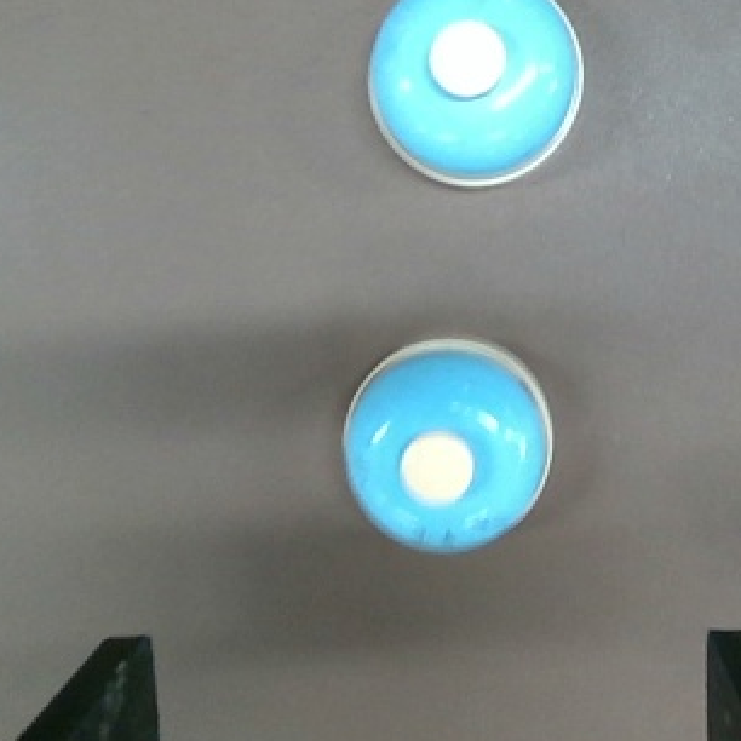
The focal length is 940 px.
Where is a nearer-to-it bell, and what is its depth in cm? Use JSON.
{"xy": [451, 446], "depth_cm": 26.1}
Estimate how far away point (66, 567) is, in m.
0.308
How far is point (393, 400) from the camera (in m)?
0.266
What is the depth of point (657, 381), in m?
0.292
